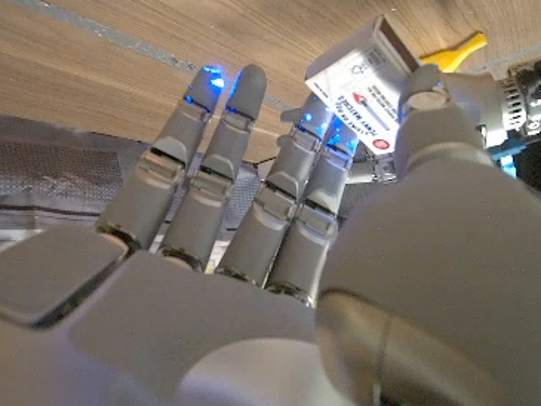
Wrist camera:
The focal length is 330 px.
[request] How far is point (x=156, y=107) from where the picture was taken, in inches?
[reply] 20.2 in
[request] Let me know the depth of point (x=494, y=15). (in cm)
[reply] 40.0 cm
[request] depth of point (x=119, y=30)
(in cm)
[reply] 33.8 cm
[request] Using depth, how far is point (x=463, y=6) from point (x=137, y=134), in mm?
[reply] 521 mm
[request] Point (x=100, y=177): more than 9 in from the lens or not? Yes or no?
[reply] yes
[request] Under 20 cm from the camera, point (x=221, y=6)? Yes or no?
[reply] no
